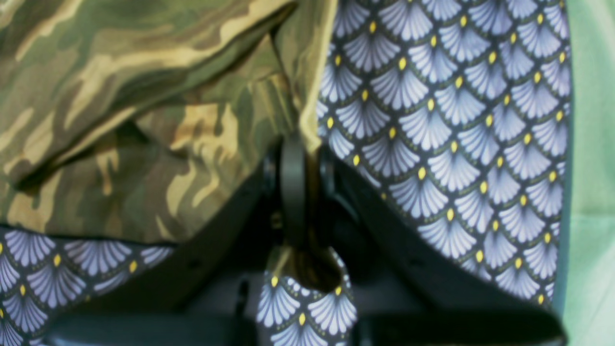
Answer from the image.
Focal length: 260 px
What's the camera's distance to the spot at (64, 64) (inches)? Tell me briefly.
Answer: The z-distance from the camera to the spot at (64, 64) is 5.0 in.
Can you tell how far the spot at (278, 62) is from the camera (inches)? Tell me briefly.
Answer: From the lens, the spot at (278, 62) is about 5.3 in away.
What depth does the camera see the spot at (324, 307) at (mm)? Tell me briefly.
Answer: The distance from the camera to the spot at (324, 307) is 155 mm.
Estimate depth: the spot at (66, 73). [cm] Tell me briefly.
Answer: In camera coordinates, the spot at (66, 73) has a depth of 12.6 cm.
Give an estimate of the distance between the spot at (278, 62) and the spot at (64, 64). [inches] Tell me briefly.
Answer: The straight-line distance between the spot at (278, 62) and the spot at (64, 64) is 4.1 in.
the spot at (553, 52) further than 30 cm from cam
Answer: No.
